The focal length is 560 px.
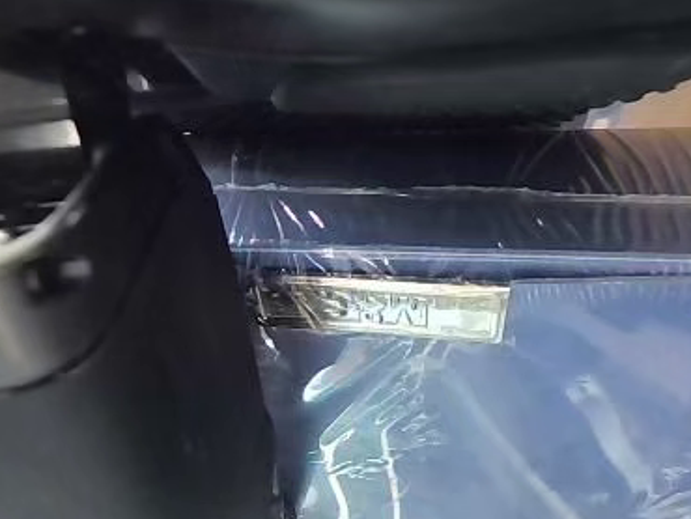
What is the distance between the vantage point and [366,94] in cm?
6.2

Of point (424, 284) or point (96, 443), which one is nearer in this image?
point (96, 443)

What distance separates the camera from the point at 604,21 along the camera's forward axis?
54 millimetres

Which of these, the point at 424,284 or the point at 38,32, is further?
the point at 424,284

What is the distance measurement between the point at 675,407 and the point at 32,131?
9.3cm

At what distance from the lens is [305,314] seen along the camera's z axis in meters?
0.095

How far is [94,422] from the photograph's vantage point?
50mm

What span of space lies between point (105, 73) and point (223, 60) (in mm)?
11

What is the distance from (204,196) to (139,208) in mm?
12

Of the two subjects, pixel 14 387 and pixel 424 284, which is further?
pixel 424 284

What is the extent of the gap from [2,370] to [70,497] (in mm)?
16

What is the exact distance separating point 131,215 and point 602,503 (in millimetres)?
95

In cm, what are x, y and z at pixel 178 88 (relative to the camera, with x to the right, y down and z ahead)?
(-1.8, -1.9, 6.1)

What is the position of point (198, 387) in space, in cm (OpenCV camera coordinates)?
(-1.6, 1.4, 6.0)

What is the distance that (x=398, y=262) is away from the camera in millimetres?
89

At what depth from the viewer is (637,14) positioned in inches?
2.11

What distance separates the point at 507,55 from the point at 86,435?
0.054m

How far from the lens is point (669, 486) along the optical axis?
0.321 ft

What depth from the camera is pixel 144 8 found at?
0.047 metres

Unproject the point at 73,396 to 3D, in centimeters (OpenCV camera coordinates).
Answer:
(-2.4, 1.2, 4.8)

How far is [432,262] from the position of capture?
0.090 metres
